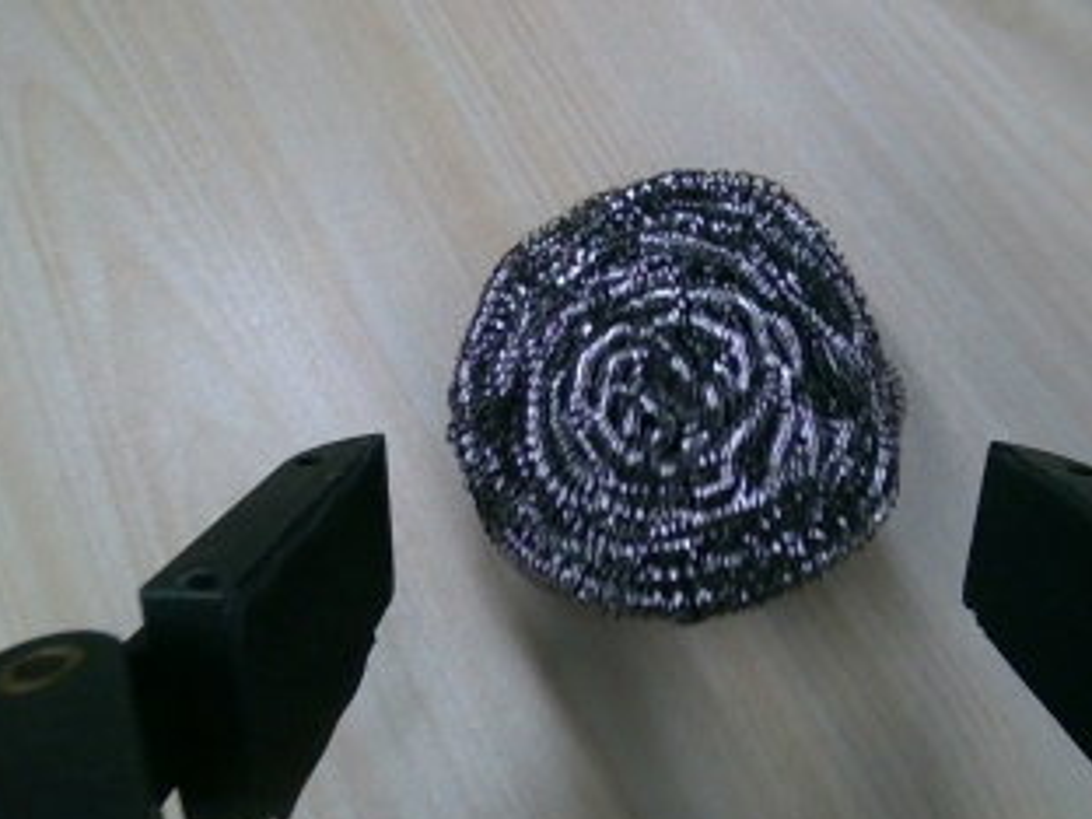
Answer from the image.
- Do you know how wide the steel-wool scourer located at (670, 390) is?
- 5.5 cm
- From the camera, how far is the steel-wool scourer located at (670, 390)?
- 9.1 cm
